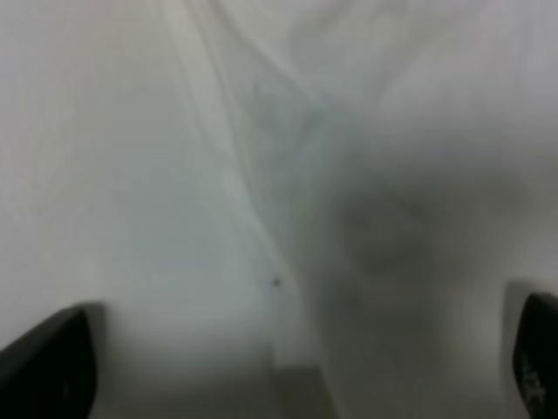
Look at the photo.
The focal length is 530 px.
Operator: Please tell me the depth of the blurred white cloth at [262, 175] as seen from the camera. Report lengths in inches. No need to be exact. Digits only.
Robot: 5
Operator: Say the depth of the point at [149, 22]. Report lengths in inches. No need to be exact. Digits only.
Robot: 4
Operator: Looking at this photo, what's the depth of the point at [167, 220]? Report lengths in inches. No need to be exact. Digits only.
Robot: 5
Operator: what depth is the point at [467, 75] at
Report lengths in inches. No need to be exact. Digits only.
Robot: 5
Operator: The blurred white cloth at [262, 175] from the point at [467, 75], distance? Report lengths in inches. No need to be exact. Digits only.
Robot: 2
Operator: Depth to the point at [486, 202], please. Report lengths in inches. No need to be exact. Digits only.
Robot: 5
